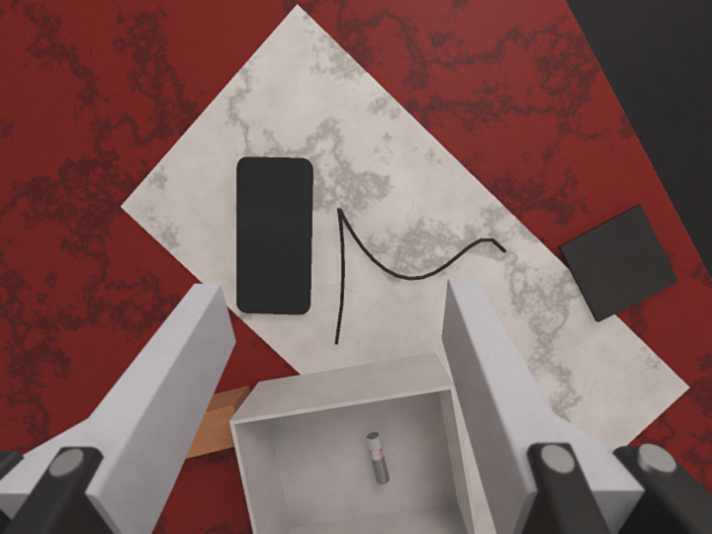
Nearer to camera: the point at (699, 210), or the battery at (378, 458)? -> The battery at (378, 458)
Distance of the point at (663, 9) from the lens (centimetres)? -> 123.5 cm
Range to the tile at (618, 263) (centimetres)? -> 37.1 cm
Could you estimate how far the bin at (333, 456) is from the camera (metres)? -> 0.398 m
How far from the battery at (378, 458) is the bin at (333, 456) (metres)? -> 0.050 m
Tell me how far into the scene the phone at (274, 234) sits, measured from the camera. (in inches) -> 14.8 in
